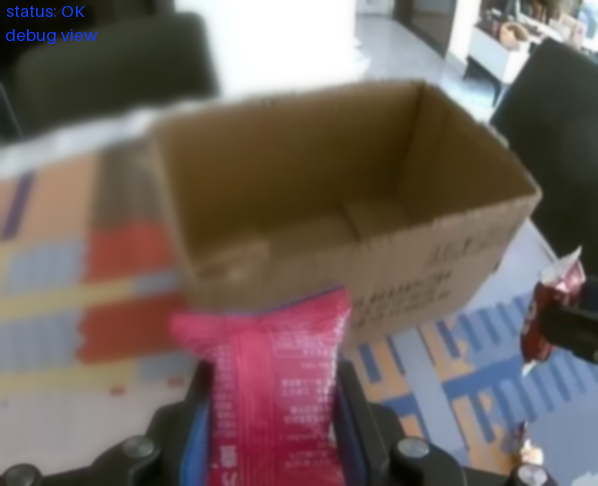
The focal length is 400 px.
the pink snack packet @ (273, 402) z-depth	3.8 inches.
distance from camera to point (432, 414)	11.2 inches.
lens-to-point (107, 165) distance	18.9 inches.
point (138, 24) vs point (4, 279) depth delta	9.4 inches.
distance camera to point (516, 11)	73.8 inches.
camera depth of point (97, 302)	13.5 inches.
